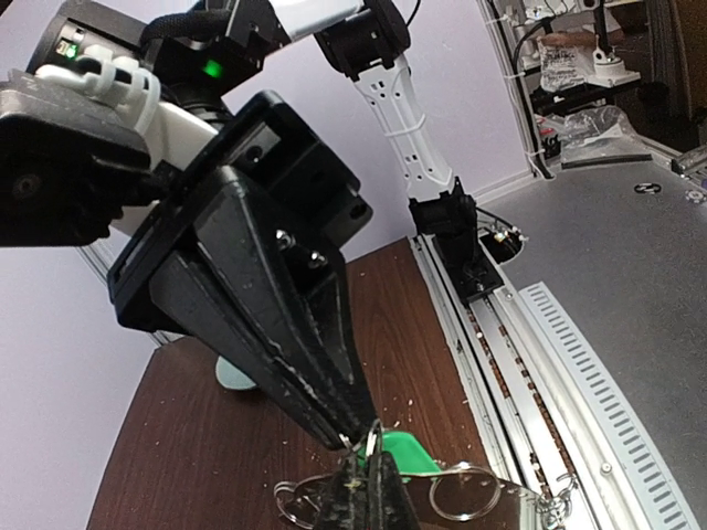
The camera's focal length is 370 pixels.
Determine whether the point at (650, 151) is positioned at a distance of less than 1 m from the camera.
Yes.
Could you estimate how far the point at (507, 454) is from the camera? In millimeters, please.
Maybe 327 mm.
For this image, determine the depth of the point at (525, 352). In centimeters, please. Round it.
It's roughly 41 cm from the lens.
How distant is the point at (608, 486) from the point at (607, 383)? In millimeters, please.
Estimated: 114 mm.
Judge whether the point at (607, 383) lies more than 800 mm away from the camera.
No.
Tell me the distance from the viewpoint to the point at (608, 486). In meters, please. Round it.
Around 0.25 m.
